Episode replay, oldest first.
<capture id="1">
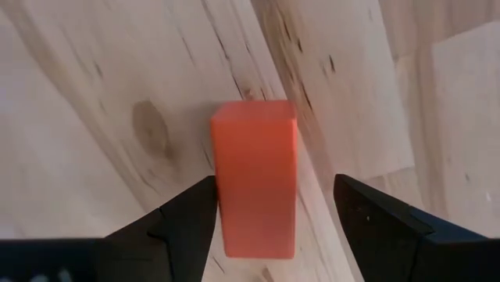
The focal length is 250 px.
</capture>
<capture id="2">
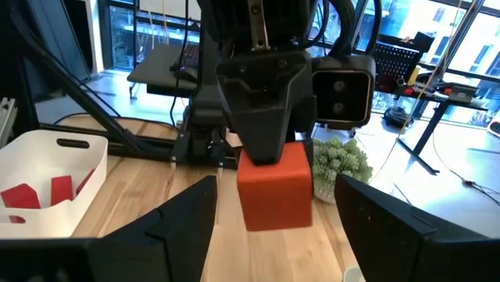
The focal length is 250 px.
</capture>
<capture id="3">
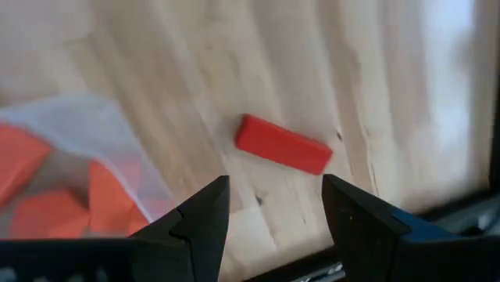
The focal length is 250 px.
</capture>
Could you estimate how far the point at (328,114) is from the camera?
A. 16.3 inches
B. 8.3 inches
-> B
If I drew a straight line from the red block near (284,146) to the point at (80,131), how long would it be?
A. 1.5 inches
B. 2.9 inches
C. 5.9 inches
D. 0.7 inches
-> C
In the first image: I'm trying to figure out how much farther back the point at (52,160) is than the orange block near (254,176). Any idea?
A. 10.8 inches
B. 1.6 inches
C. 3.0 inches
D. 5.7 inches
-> B
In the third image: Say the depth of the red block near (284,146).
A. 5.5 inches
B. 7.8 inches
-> B
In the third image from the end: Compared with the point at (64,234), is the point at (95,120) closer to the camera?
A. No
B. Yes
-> B
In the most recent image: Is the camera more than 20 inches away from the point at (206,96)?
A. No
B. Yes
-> A
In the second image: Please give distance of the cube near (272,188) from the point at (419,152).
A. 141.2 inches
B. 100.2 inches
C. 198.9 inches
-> A
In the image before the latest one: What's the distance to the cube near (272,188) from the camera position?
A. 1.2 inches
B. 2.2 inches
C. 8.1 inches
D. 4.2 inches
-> D
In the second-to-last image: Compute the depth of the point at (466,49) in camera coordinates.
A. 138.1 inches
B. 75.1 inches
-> A
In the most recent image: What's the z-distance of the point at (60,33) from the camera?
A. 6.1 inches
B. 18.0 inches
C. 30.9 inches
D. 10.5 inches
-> A
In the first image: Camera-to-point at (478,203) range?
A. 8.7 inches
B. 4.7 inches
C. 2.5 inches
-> B
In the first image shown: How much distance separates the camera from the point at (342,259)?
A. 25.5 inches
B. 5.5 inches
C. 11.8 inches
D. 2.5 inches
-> B
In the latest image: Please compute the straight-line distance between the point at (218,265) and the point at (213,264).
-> 0.3 inches
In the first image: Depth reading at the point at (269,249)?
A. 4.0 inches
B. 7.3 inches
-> A
